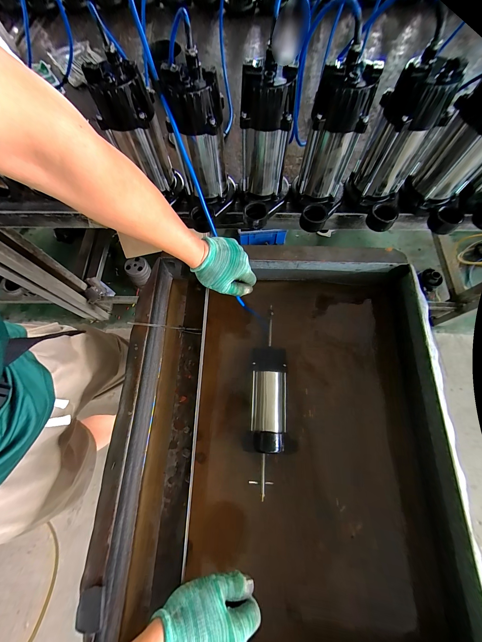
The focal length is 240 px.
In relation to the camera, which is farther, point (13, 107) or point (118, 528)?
point (118, 528)

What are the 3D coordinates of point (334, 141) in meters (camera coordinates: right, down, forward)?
(0.167, -0.322, 0.425)

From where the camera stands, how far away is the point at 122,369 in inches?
25.05

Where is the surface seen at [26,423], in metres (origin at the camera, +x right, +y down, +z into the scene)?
(-0.300, 0.143, 0.332)

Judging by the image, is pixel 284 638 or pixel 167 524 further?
pixel 284 638

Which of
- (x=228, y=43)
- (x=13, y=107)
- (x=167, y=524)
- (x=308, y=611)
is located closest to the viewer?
(x=13, y=107)

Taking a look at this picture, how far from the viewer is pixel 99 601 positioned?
334 mm

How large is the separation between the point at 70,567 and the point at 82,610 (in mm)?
999

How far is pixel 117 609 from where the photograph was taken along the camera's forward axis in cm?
37.9

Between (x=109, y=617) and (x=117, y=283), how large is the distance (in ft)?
4.448

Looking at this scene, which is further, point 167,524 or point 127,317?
point 127,317

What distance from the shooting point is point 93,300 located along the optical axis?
1.155m

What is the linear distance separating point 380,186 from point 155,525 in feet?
2.911

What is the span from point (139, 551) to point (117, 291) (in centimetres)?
122.3

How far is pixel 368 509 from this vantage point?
19.94 inches

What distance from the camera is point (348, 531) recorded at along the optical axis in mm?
509

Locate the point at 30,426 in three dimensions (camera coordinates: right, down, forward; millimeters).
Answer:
(-298, 149, 335)

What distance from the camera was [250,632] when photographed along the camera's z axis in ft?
0.965

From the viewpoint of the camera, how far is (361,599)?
454mm

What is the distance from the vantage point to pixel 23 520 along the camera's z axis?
0.400 meters

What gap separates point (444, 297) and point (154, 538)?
5.534ft

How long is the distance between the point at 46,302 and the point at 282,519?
1391 millimetres

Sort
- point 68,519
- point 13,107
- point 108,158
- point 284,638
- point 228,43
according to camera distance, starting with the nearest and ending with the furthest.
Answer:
1. point 13,107
2. point 108,158
3. point 284,638
4. point 228,43
5. point 68,519
